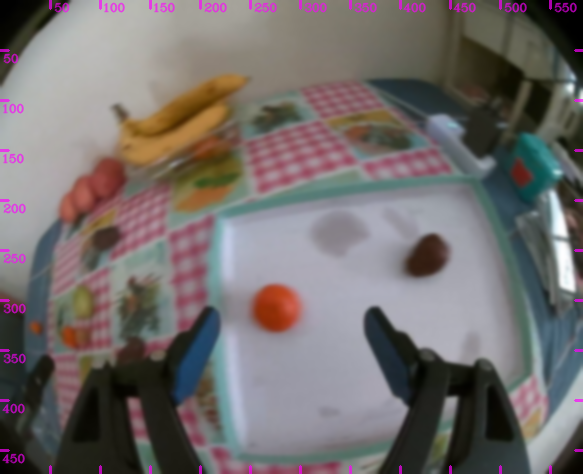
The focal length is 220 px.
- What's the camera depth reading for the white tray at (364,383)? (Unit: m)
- 0.157 m.
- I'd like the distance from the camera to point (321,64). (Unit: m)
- 0.315 m.
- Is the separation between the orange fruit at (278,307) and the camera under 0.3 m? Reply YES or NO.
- YES.
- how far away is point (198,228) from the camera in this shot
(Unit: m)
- 0.244 m.
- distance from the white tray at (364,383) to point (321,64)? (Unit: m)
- 0.491 m.
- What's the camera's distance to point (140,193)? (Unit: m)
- 0.307 m.
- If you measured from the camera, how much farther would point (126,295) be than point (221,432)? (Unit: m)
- 0.077 m.
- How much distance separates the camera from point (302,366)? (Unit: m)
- 0.172 m.
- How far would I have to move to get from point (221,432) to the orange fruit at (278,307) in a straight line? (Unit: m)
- 0.144 m.
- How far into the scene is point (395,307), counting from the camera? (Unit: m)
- 0.178 m.
